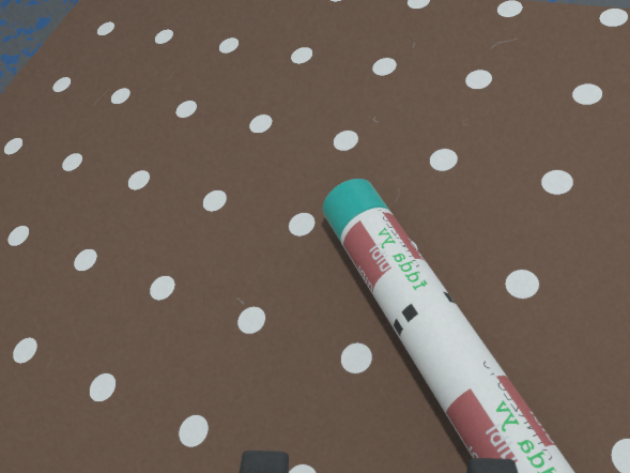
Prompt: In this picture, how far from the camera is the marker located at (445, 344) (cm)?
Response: 15.5 cm, roughly.

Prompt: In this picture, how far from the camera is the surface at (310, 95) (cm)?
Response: 23.9 cm, roughly.

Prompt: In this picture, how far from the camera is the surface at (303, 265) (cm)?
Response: 20.0 cm, roughly.

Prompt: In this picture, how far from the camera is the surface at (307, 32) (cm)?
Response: 25.9 cm, roughly.

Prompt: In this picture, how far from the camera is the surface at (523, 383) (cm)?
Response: 16.2 cm, roughly.

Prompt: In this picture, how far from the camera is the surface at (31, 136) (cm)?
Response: 27.4 cm, roughly.

